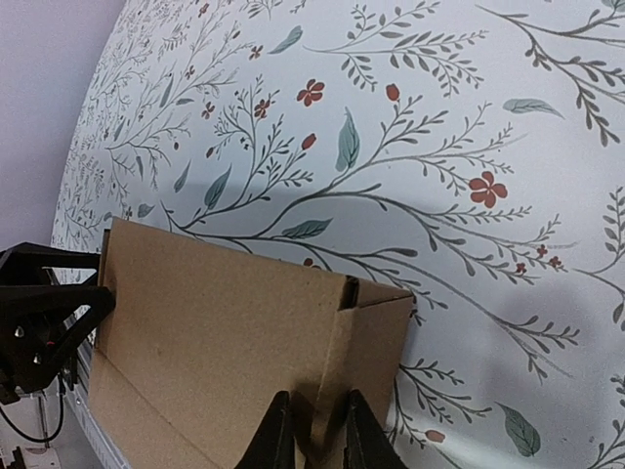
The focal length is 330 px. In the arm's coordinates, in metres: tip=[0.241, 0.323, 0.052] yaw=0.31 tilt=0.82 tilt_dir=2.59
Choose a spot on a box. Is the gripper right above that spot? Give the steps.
Box: at (215, 332)
Where the gripper would land: (317, 404)
Error right in the image ~ -0.042 m
Error up in the image ~ 0.020 m
Image right, in the arm's axes = (cos(yaw), sin(yaw)) = (cos(0.31), sin(0.31)) = (0.952, 0.305)
Image up, in the arm's axes = (-sin(yaw), cos(yaw)) = (-0.305, 0.952)
Move = error right * image right + error up * image up = -0.042 * (0.952, 0.305) + 0.020 * (-0.305, 0.952) = (-0.046, 0.006) m
Target = tip + move = (0.241, 0.323) + (-0.046, 0.006) = (0.195, 0.329) m
Length of the move = sqrt((-0.046)**2 + 0.006**2) = 0.046 m
Lined up (within 0.02 m)? 0.046 >= 0.02, so no
